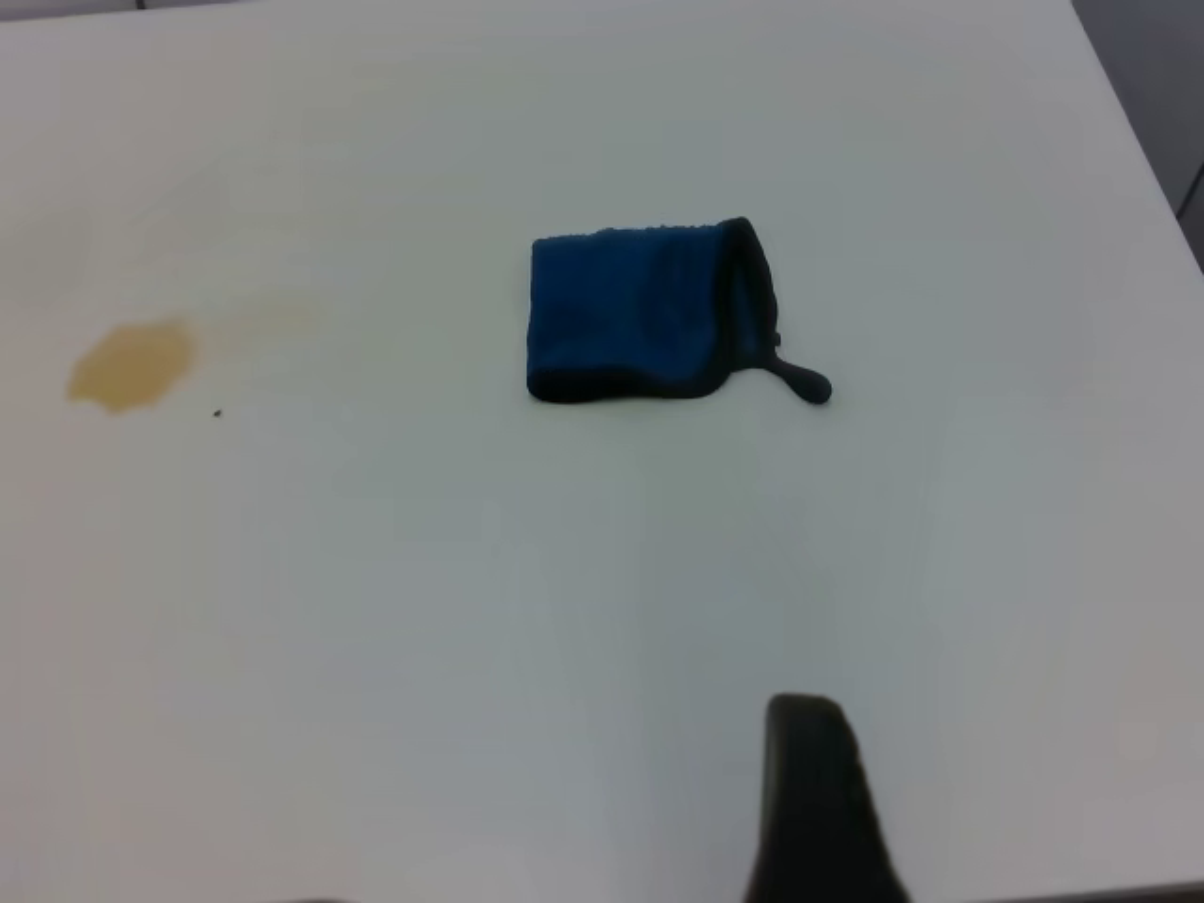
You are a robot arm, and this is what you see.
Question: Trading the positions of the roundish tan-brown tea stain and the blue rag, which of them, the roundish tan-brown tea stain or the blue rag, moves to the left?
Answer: the blue rag

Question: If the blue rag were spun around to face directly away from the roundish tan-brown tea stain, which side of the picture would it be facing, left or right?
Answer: right

